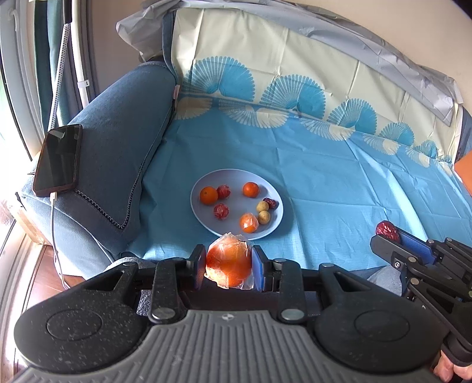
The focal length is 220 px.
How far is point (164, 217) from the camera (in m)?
0.41
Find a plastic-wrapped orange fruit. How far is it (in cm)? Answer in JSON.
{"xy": [228, 257], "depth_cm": 13.7}
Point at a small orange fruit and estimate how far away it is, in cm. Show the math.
Location: (209, 194)
Edge pixels: (199, 195), (217, 195)
Apparent size = 217 - 199 = 18 px
Actual size ≈ 3.7 cm
Distance from the camera = focal length · actual size / apparent size = 220 · 3.7 / 18 = 45.2 cm
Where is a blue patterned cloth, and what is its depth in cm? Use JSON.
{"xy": [339, 181], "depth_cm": 58.6}
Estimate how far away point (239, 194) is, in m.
0.49
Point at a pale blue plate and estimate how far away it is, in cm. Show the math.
Location: (238, 204)
Edge pixels: (190, 198), (283, 209)
Apparent size = √((283 - 190)² + (209 - 198)²) = 94 px
Actual size ≈ 19.7 cm
Distance from the camera = focal length · actual size / apparent size = 220 · 19.7 / 94 = 46.1 cm
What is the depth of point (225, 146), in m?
0.62
